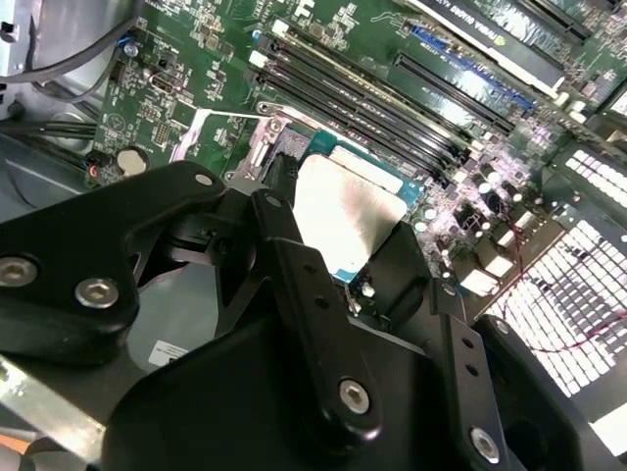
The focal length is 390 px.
The depth of the spot at pixel <570, 135> is 25.9 cm.
The image puts the spot at pixel <402, 134> at a depth of 26.2 cm.
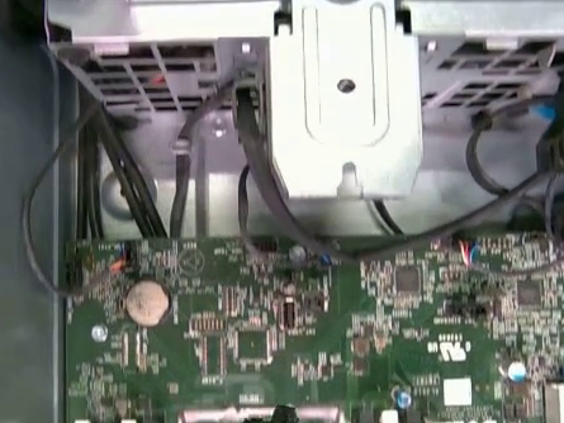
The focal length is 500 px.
The depth of the spot at pixel <303, 174> is 16.3 cm.
The image puts the spot at pixel <194, 367> at a depth of 23.4 cm.
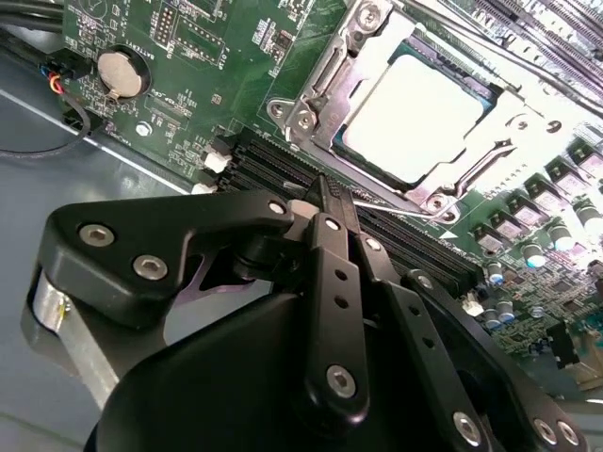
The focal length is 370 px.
The depth of the spot at pixel <108, 47> is 16.0 cm.
The image puts the spot at pixel <112, 301> at a depth of 6.9 cm.
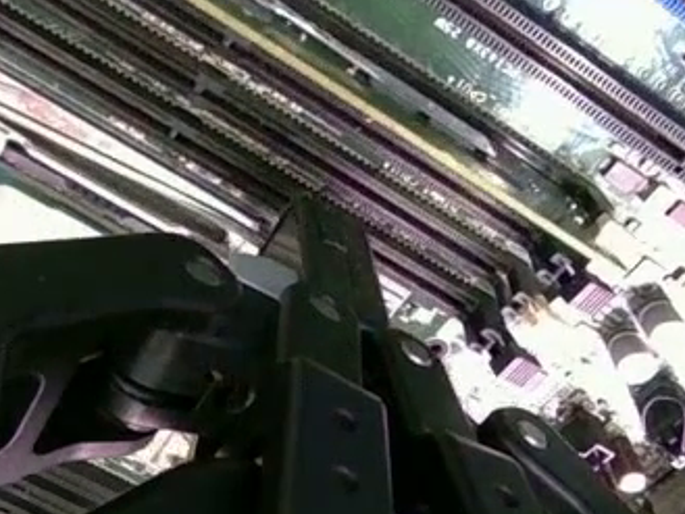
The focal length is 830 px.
The depth of the spot at pixel <563, 100> is 15.7 cm.
The image puts the spot at pixel <625, 98> at a depth of 14.9 cm.
